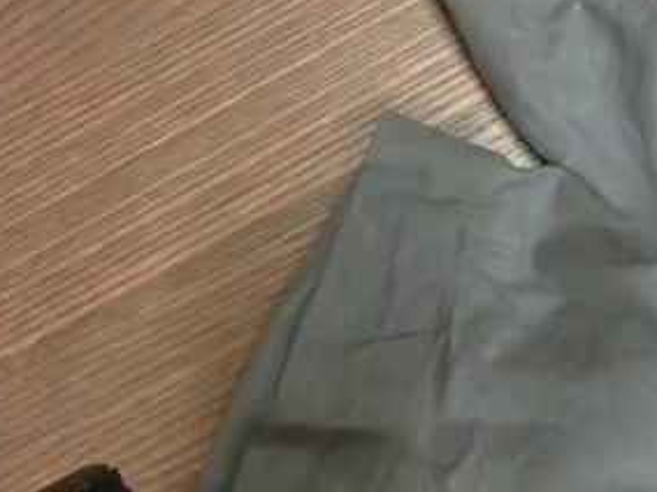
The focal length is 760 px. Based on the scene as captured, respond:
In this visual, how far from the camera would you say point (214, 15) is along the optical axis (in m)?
0.297

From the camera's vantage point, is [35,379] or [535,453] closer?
[535,453]

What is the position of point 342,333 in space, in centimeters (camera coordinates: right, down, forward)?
(0.6, 3.2, 28.4)

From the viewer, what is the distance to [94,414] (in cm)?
30.1

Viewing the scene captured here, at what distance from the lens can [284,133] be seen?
0.290 metres

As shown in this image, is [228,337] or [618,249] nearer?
[618,249]

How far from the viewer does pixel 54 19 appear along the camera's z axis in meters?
0.308

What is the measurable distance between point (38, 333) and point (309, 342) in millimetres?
100

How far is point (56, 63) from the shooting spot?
0.307m

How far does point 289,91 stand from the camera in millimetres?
291

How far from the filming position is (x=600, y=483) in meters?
0.264

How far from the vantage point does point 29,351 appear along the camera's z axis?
0.306 meters

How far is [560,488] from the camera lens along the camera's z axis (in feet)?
0.876

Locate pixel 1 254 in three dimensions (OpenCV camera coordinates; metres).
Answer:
(-0.117, 0.003, 0.309)

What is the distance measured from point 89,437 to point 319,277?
0.102 metres

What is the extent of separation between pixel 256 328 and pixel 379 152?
0.079 m

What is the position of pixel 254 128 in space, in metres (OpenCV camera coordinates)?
(-0.026, -0.044, 0.293)

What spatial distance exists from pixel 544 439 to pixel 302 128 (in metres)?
0.146

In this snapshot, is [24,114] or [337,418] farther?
[24,114]

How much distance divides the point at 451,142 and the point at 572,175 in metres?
0.047

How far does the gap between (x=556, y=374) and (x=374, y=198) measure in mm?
94
